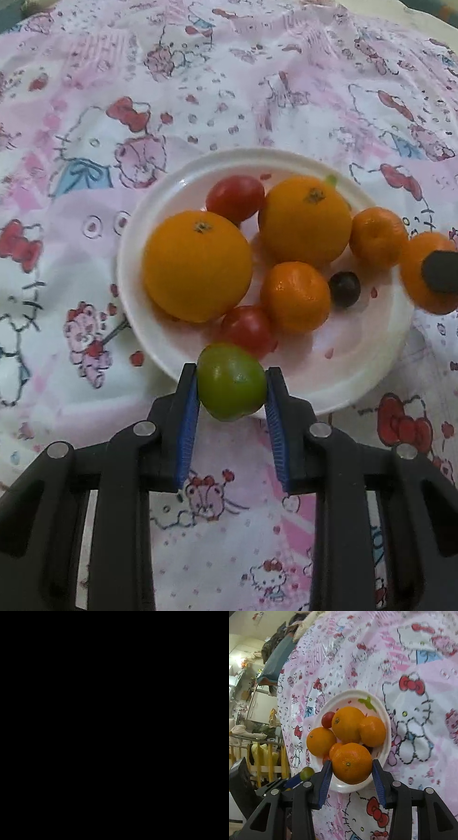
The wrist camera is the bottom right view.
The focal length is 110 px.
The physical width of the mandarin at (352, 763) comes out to 4.0 centimeters.
